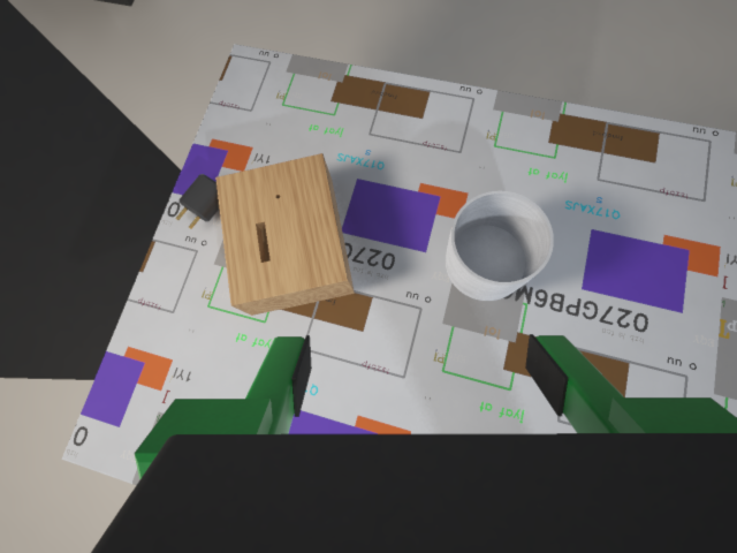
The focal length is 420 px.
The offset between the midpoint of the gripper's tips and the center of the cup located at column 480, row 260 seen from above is 14.0 cm.
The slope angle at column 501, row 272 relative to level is 0 deg.
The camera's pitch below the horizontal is 75 deg.
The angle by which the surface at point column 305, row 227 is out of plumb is 90 deg.
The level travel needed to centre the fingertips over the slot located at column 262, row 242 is 18.3 cm.
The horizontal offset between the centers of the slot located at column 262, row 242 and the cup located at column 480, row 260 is 21.7 cm.
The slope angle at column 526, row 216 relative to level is 89 deg.
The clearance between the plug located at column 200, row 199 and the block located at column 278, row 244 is 0.5 cm.
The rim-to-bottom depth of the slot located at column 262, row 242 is 1.7 cm.
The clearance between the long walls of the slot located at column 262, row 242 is 0.9 cm.
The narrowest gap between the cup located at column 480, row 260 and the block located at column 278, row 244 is 9.6 cm.
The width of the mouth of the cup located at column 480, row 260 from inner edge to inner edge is 8.0 cm.
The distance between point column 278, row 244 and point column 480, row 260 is 20.2 cm.
